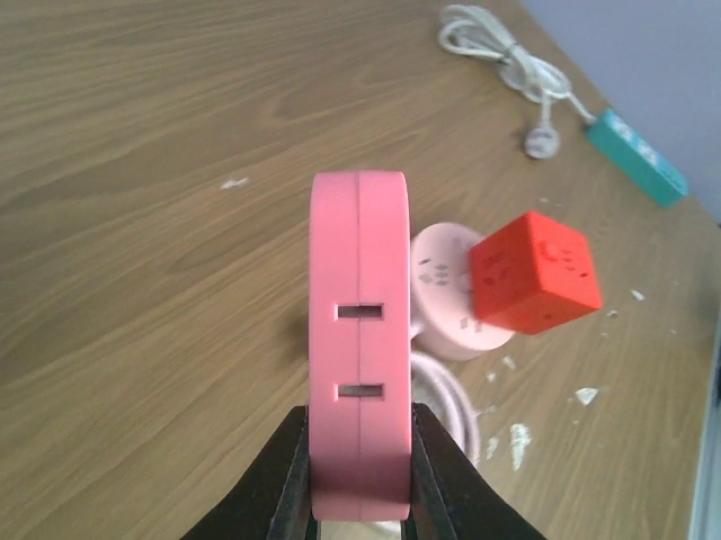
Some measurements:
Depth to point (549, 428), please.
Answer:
Looks like 33.7 centimetres.
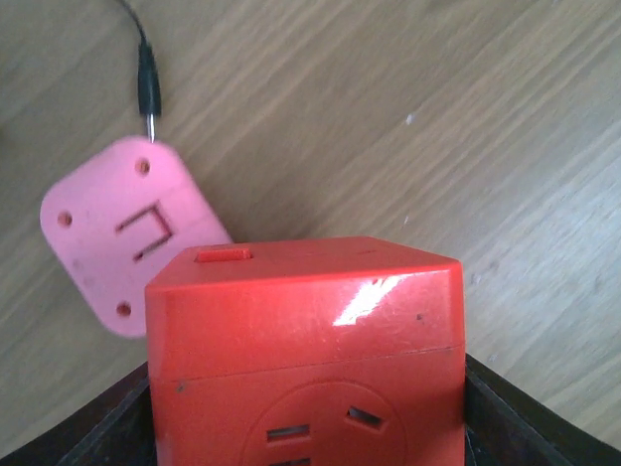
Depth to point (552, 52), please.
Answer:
Looks like 14.3 centimetres.
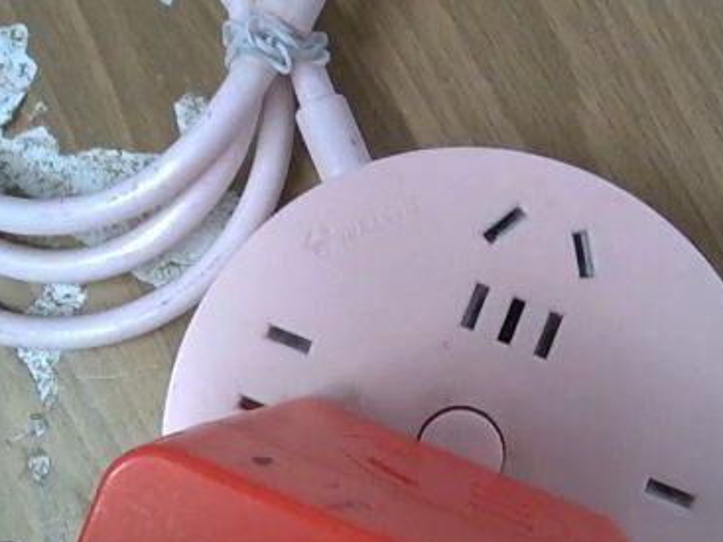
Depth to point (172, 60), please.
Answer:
Looks like 17.0 centimetres.
